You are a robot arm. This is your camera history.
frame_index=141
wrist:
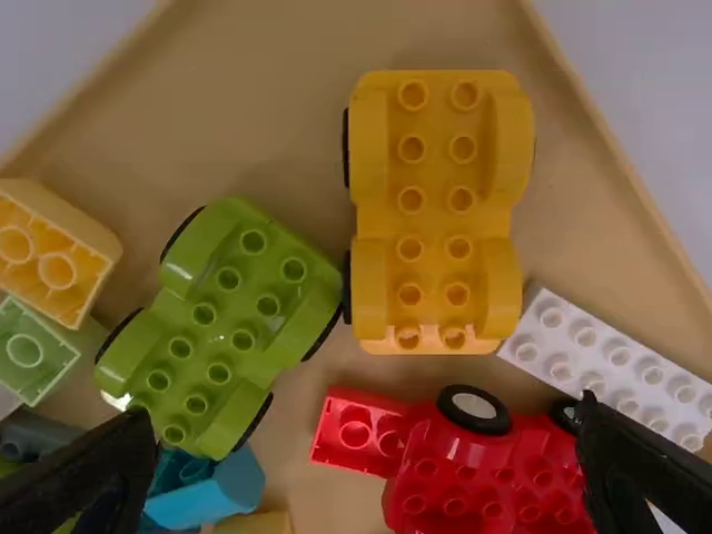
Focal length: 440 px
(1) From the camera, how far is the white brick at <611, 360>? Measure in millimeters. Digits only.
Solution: 168
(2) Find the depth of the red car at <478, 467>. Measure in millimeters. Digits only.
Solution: 147
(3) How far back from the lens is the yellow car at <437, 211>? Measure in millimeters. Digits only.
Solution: 142
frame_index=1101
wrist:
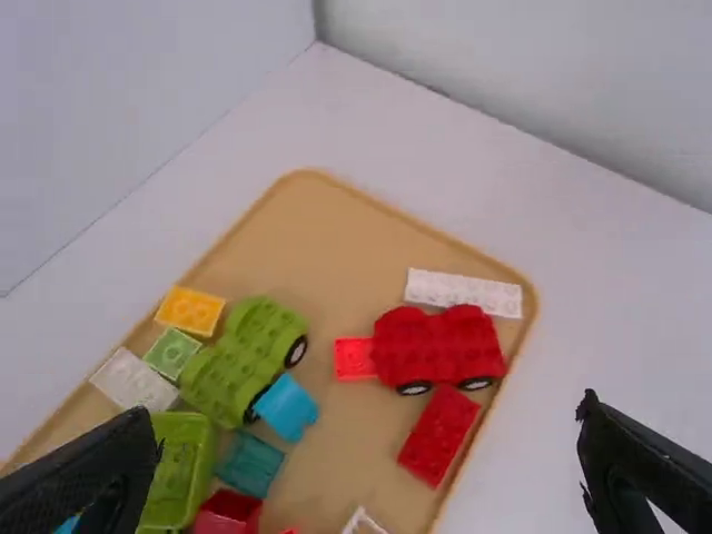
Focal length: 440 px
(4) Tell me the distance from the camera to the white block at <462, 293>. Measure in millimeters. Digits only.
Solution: 360
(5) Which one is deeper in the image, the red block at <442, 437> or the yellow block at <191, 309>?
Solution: yellow block
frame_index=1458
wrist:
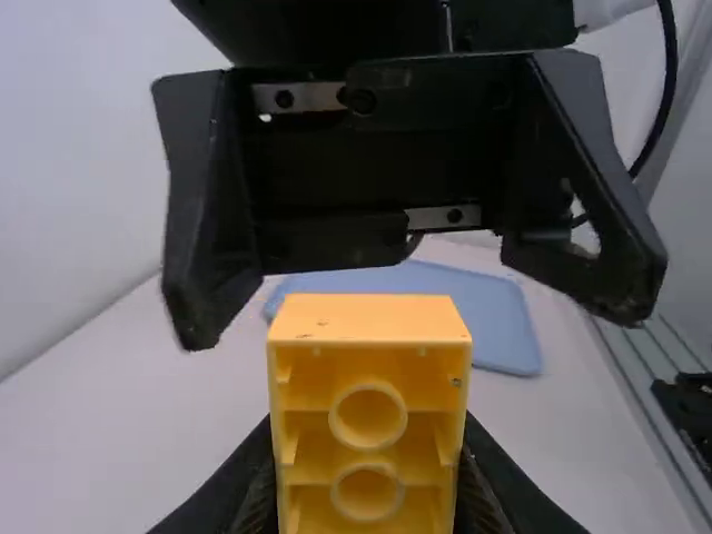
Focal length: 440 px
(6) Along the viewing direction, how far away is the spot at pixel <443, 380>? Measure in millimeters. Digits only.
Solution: 74
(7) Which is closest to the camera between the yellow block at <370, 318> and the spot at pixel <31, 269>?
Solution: yellow block at <370, 318>
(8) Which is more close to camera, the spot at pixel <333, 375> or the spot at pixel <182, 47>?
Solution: spot at pixel <333, 375>
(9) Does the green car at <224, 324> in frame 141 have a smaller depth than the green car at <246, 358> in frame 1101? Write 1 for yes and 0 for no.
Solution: 1
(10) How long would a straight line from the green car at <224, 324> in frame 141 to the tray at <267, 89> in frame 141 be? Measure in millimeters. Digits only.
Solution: 85
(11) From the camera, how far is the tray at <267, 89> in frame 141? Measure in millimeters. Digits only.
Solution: 154
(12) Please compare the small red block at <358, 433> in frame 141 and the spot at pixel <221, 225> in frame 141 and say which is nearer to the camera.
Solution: spot at pixel <221, 225> in frame 141
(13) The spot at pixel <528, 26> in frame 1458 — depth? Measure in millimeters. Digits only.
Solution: 180
